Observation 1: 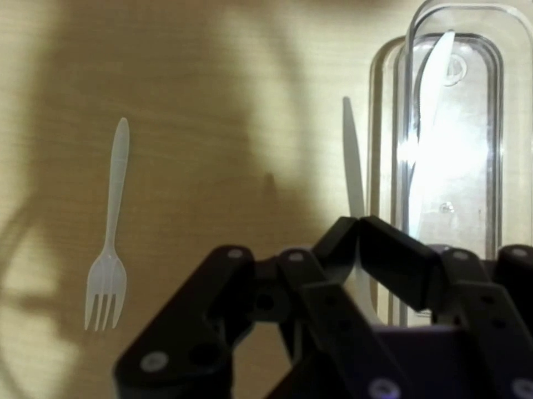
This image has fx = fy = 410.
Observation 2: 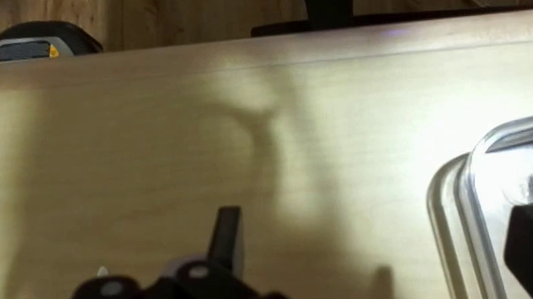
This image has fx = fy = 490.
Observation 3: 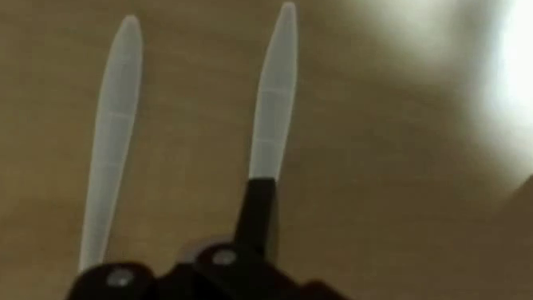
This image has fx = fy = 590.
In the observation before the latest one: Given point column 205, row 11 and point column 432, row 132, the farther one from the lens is point column 205, row 11.
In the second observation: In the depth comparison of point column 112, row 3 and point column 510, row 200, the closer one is point column 510, row 200.
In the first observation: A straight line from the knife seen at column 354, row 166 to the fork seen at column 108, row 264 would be nineteen centimetres long.
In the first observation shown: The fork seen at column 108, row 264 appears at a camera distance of twenty-nine centimetres.
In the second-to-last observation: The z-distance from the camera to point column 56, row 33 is ninety-five centimetres.
